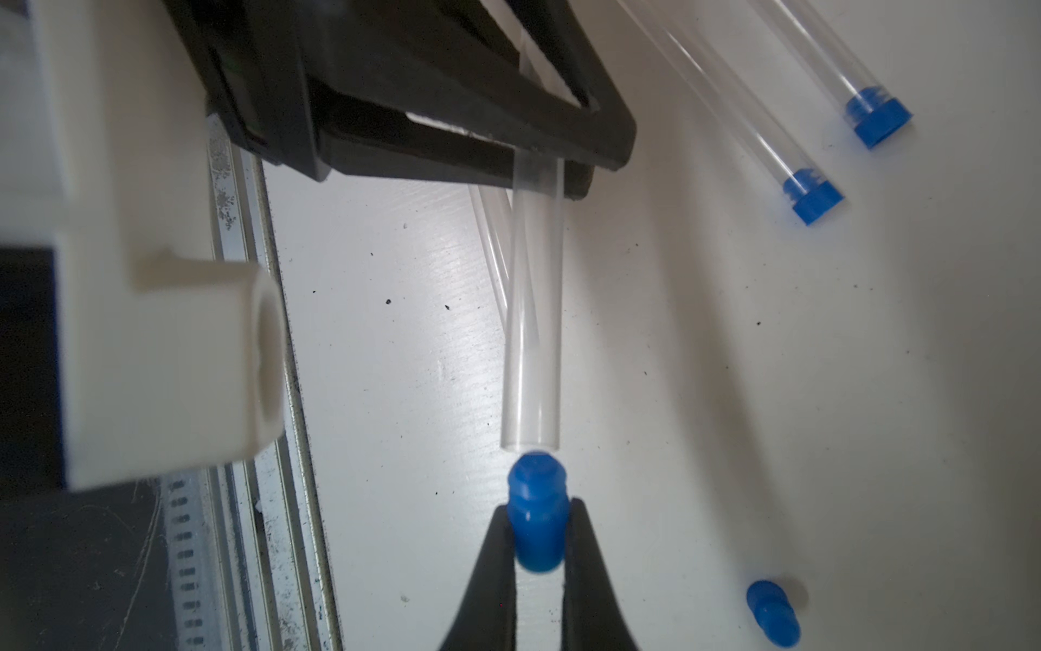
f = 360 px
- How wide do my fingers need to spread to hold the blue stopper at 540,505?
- 1.4 cm
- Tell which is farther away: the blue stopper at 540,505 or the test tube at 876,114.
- the test tube
